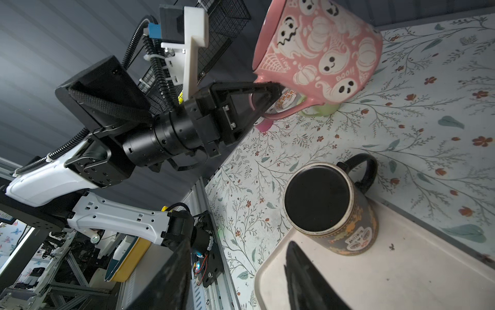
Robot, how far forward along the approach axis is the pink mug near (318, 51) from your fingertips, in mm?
125

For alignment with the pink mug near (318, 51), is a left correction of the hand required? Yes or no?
no

